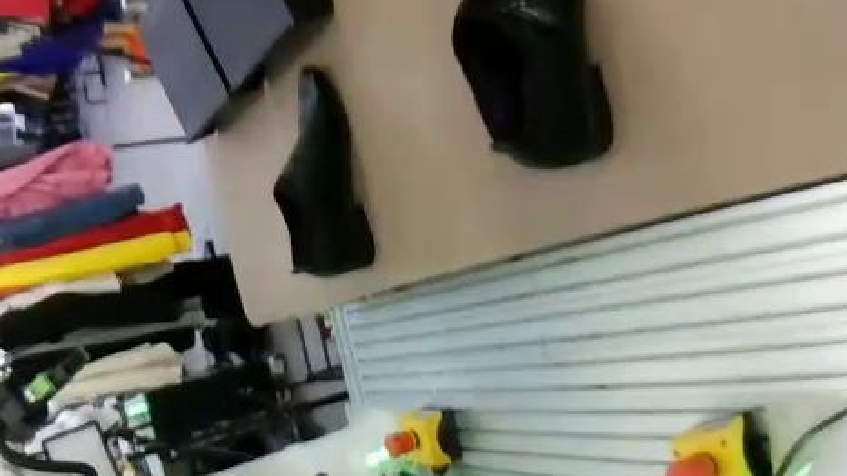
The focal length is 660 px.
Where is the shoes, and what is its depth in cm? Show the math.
Position in the image: (322, 184)
Edge pixels: (277, 180), (350, 165)
Span in pixels = √((350 − 277)² + (180 − 165)²) = 75 px
Actual span ≈ 9.0 cm
Distance = focal length × actual span ÷ span in pixels = 660 × 9.0 ÷ 75 = 79.2 cm
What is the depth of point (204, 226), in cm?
394.7
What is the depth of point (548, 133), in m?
0.46
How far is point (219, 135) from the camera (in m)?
1.14
